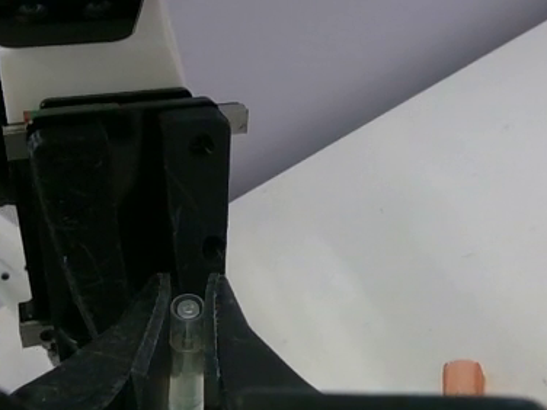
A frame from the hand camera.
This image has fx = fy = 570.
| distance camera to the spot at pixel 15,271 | 45 cm |
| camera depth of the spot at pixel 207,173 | 18 cm |
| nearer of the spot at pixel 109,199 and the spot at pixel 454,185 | The spot at pixel 109,199 |
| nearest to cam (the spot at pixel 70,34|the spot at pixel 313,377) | The spot at pixel 70,34 |
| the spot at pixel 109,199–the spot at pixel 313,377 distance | 37 cm |
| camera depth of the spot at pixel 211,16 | 70 cm |
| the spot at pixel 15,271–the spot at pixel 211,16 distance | 40 cm |
